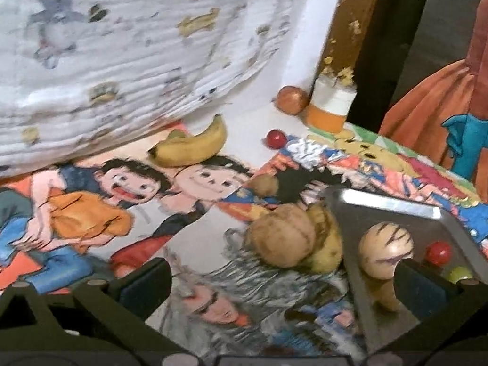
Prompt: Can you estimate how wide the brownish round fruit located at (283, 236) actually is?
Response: 49 mm.

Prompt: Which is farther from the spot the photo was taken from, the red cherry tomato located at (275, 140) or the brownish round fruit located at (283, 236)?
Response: The red cherry tomato.

